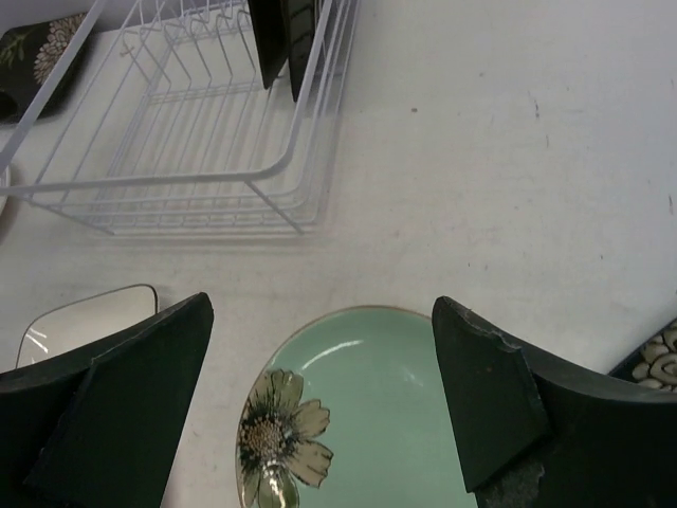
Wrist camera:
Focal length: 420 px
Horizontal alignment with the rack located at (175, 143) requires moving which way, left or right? left
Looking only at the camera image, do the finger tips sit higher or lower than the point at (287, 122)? Lower.
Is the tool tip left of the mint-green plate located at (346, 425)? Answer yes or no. Yes.
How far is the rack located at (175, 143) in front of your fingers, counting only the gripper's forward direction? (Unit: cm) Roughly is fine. 34
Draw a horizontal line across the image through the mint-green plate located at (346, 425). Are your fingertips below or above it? Above.
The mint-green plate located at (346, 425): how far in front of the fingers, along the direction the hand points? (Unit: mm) 16
